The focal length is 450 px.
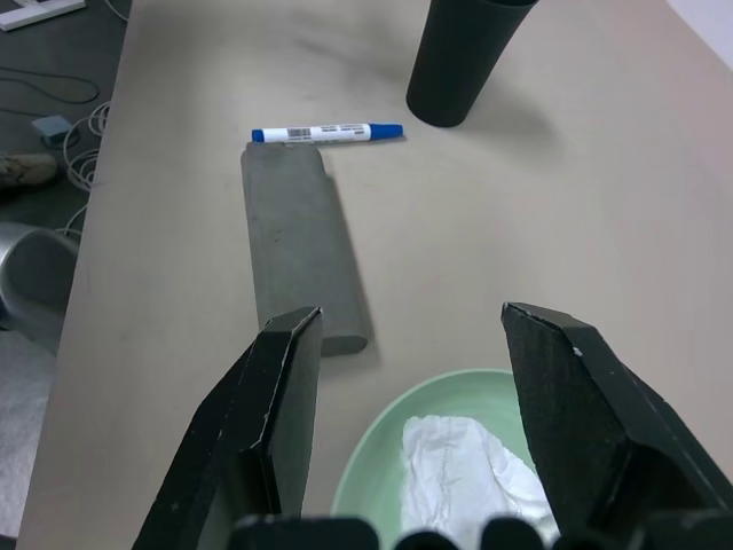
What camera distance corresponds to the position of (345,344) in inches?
7.82

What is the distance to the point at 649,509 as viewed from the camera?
49mm

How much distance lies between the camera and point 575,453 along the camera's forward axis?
0.058 m

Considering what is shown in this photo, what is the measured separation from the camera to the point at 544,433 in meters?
0.067

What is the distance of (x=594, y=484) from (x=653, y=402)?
0.012 metres

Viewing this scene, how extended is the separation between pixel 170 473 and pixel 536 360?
54 millimetres

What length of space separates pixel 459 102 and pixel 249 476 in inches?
11.82

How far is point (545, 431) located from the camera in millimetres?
67

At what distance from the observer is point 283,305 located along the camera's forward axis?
19.5 centimetres

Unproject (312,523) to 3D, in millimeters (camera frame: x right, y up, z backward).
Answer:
(-5, -23, -42)

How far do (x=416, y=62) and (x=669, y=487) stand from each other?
30.2 centimetres

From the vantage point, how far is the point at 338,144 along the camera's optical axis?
28.8cm

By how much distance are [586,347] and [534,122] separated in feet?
1.075

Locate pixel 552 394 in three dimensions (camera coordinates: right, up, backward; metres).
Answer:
(0.028, -0.017, -0.065)

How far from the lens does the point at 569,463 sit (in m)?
0.060

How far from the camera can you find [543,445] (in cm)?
6.8

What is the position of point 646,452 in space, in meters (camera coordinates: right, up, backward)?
(0.031, -0.019, -0.048)
